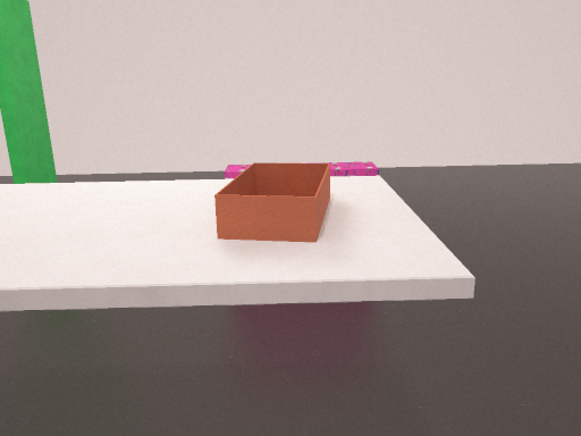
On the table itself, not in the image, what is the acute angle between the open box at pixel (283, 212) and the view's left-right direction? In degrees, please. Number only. 81
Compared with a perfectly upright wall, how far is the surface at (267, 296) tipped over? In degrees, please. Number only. 0
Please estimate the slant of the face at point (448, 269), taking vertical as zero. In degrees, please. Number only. 90
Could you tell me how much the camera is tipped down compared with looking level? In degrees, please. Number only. 17
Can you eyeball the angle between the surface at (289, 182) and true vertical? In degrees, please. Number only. 0
